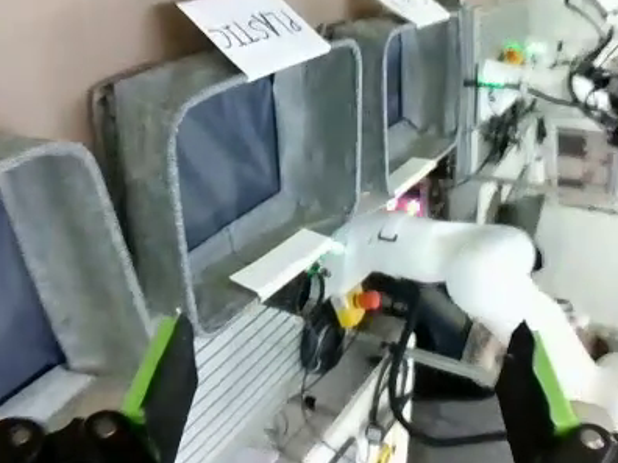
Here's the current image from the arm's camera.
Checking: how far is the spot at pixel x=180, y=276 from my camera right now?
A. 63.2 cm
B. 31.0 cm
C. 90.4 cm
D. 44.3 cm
D. 44.3 cm
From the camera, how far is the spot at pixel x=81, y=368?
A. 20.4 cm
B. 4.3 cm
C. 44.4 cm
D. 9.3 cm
C. 44.4 cm
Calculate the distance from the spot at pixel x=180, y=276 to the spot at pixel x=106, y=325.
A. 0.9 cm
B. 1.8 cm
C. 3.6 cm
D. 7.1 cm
D. 7.1 cm
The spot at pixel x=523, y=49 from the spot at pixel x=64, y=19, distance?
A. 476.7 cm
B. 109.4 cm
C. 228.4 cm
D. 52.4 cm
C. 228.4 cm
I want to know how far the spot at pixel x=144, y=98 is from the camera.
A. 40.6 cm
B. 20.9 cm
A. 40.6 cm
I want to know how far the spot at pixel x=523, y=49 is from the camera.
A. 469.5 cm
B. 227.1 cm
B. 227.1 cm
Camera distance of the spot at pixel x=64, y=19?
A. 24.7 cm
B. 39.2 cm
B. 39.2 cm
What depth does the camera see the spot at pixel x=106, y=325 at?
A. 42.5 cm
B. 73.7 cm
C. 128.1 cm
A. 42.5 cm
